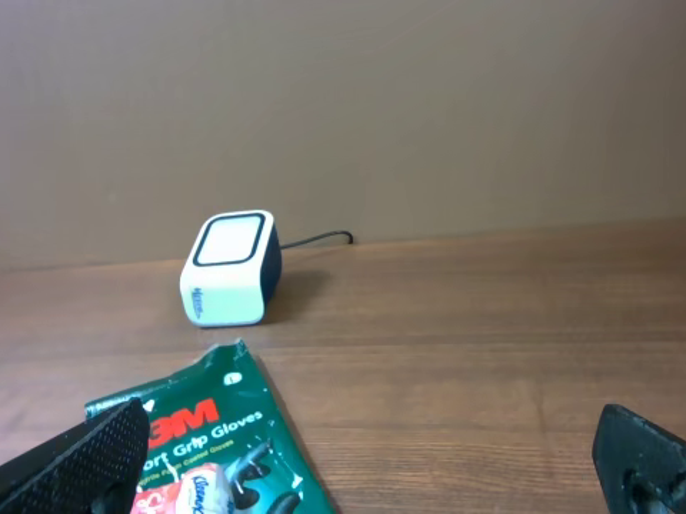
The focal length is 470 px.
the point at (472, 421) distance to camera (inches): 13
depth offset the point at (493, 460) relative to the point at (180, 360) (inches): -7
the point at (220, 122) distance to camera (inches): 24
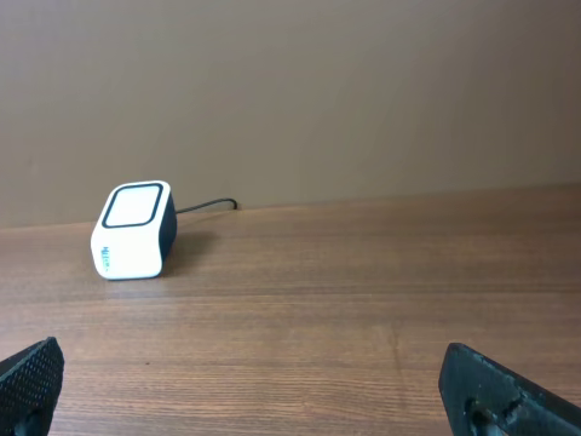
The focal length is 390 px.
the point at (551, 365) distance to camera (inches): 13
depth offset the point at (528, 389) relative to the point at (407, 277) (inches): -14
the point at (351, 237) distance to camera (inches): 21
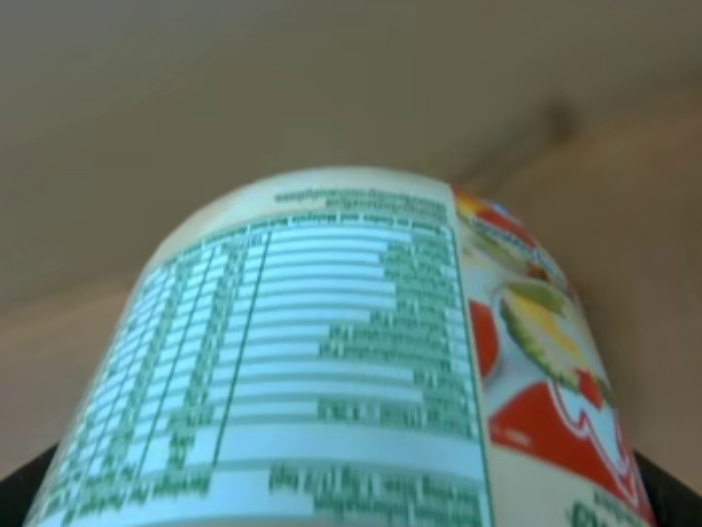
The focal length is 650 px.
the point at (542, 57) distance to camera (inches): 11
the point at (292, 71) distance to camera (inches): 11
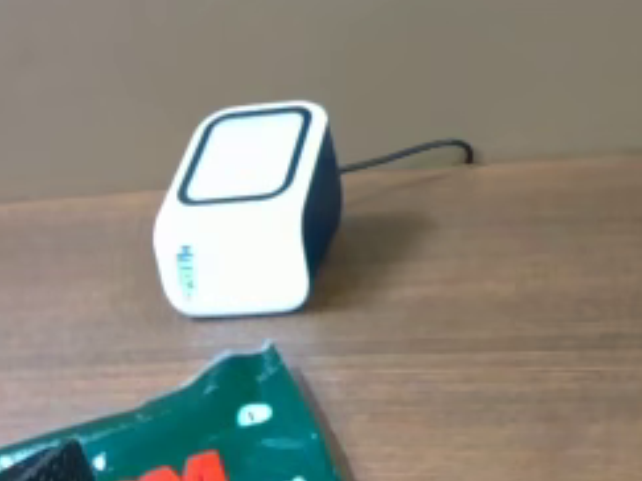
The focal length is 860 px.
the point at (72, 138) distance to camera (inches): 29
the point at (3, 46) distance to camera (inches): 28
